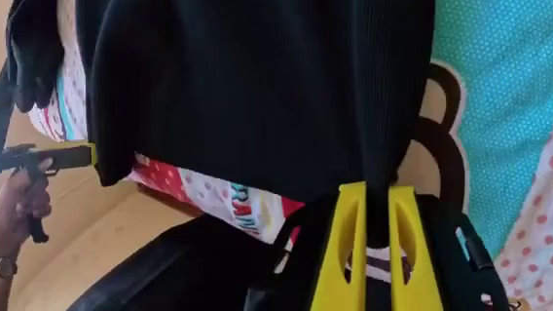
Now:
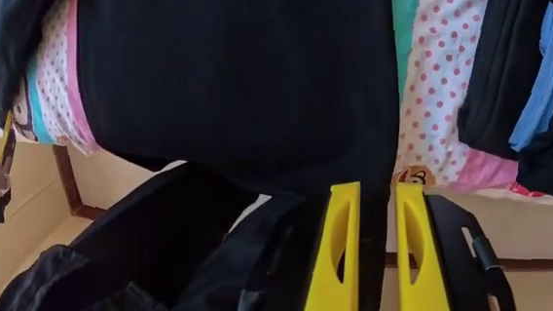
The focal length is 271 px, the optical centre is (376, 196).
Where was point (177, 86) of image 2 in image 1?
[183, 146]
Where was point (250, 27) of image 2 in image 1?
[268, 74]
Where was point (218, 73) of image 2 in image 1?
[229, 140]
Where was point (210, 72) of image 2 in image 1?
[219, 137]
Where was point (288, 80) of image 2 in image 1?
[331, 169]
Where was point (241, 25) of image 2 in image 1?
[254, 70]
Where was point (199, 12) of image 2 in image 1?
[196, 43]
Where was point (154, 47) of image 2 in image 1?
[152, 89]
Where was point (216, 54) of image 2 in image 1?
[223, 111]
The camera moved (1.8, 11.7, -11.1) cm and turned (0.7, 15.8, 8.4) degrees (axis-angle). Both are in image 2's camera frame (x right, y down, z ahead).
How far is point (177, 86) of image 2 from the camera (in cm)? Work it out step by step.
Match in image 1: (183, 146)
Lens distortion: too large to triangulate
Estimated depth: about 25.5 cm
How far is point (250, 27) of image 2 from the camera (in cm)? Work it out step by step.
Match in image 1: (268, 74)
Lens distortion: too large to triangulate
Estimated depth: about 23.5 cm
